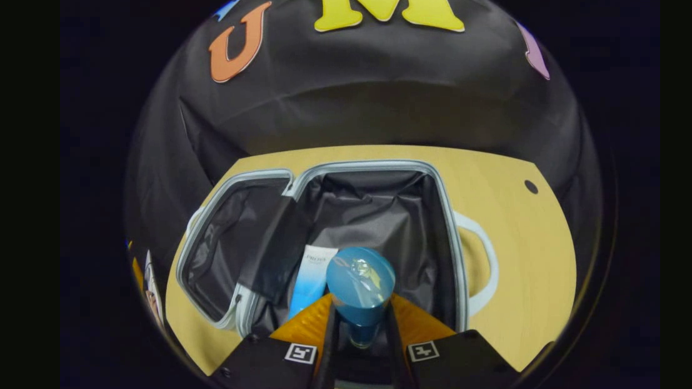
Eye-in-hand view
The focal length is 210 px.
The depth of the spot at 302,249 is 29.0 cm.
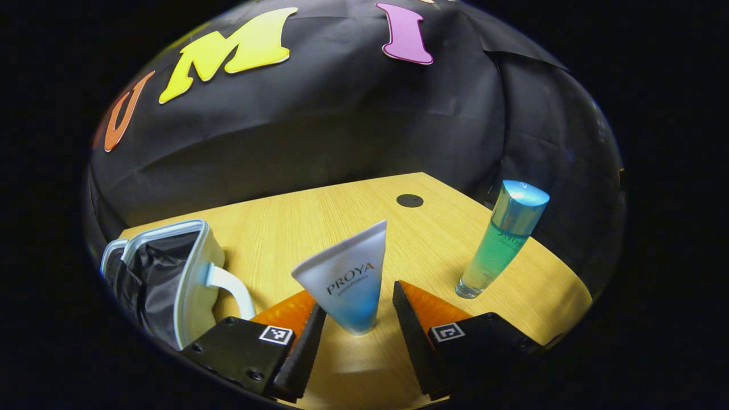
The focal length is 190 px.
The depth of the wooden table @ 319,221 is 28.9 cm.
